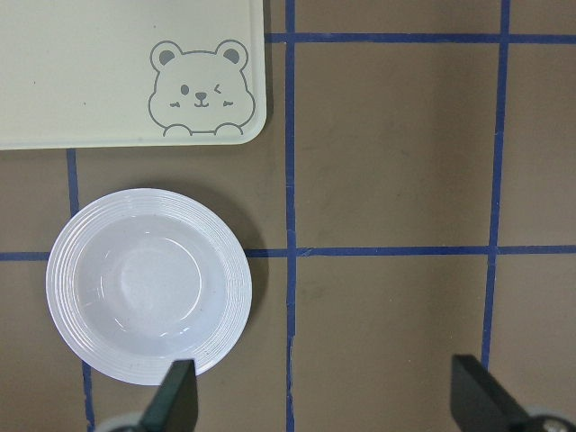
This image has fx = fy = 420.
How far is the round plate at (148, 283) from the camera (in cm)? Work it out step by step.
Real span ≈ 22.0 cm
Opposite edges: (50, 310), (246, 261)
Span in the image = sqrt((246 - 50)^2 + (310 - 261)^2) = 202 px
Distance from the camera = focal length * real span / span in the image = 420 * 22.0 / 202 = 45.7 cm
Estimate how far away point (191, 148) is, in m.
0.467
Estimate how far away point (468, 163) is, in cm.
47.8
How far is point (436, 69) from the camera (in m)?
0.461
